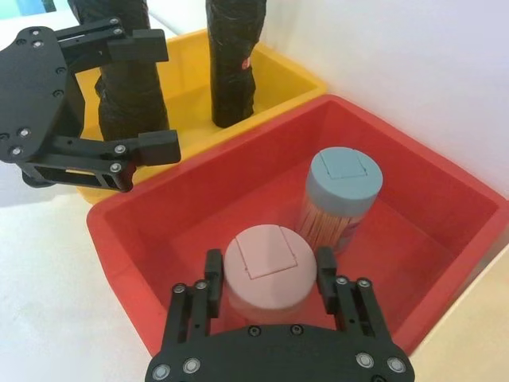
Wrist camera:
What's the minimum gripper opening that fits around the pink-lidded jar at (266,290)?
4 cm, roughly.
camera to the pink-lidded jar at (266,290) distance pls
The pink-lidded jar at (266,290) sits about 14 cm away.
